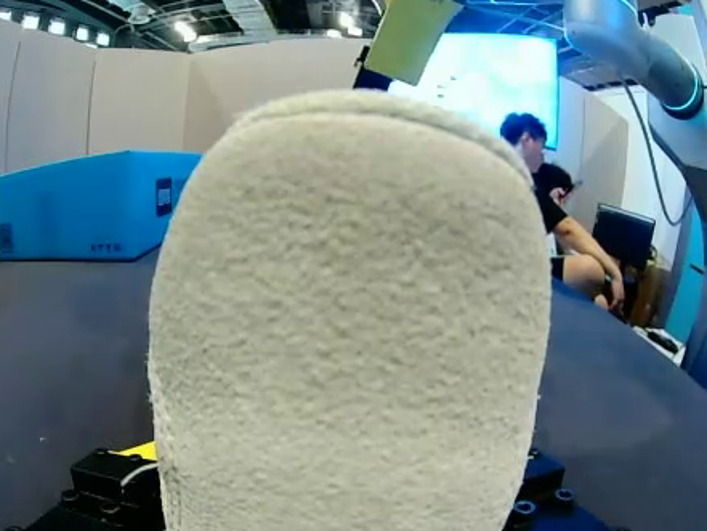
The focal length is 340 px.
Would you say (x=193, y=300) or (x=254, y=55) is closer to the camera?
(x=193, y=300)

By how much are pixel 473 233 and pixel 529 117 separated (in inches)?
62.80

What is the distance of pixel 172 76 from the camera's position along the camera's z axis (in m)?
2.137

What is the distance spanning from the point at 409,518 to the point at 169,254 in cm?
5.3

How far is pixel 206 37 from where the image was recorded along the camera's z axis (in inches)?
164.07

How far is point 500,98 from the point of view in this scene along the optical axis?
61.85 inches

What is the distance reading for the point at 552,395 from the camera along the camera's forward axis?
19.0 cm

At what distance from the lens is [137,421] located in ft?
0.420

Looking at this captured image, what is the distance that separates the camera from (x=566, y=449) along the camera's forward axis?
140 mm

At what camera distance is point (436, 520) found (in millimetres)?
40

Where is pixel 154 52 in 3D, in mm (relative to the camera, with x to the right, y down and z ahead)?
(-1477, -1757, 1947)

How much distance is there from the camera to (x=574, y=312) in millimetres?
362

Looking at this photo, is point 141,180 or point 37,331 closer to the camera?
point 37,331

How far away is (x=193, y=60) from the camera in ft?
7.262

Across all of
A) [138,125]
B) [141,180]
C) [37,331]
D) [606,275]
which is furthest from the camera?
[138,125]

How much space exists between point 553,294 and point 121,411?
0.498 m

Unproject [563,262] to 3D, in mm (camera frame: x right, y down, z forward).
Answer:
(741, -33, 1033)

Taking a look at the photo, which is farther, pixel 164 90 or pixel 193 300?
pixel 164 90

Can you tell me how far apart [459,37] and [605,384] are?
2.042 m

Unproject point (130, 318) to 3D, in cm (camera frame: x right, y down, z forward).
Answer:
(-17.7, 3.8, 22.6)

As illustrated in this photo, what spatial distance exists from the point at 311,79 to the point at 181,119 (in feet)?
3.629

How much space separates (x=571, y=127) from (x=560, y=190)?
912 millimetres

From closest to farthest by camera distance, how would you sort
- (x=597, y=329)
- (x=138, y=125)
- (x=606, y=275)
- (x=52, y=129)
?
(x=597, y=329)
(x=606, y=275)
(x=52, y=129)
(x=138, y=125)
